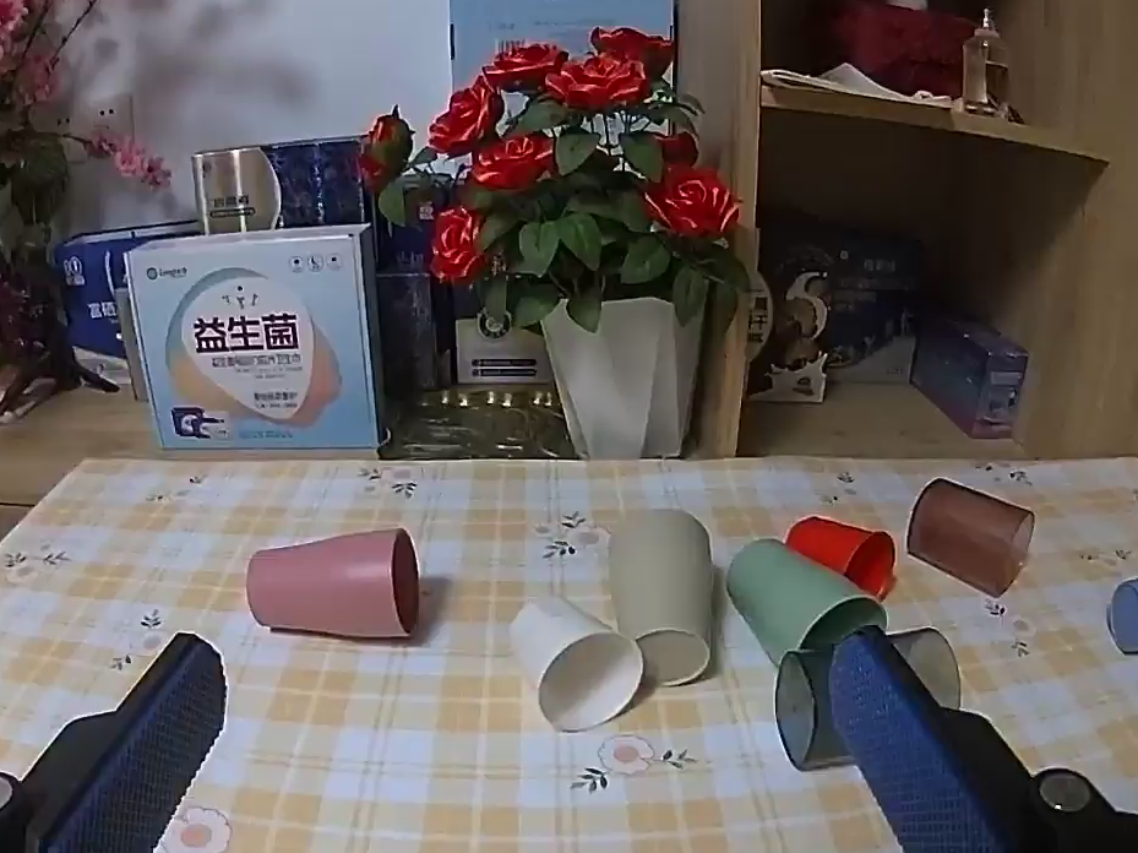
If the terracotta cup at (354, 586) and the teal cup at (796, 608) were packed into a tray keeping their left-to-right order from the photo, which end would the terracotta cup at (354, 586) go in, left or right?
Left
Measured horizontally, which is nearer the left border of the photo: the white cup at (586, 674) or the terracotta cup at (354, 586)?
The terracotta cup
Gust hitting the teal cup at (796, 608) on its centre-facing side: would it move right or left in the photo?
Right
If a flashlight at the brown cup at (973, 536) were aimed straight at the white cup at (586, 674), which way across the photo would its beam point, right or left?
Left
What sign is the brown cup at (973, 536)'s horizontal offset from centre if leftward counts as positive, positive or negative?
Negative
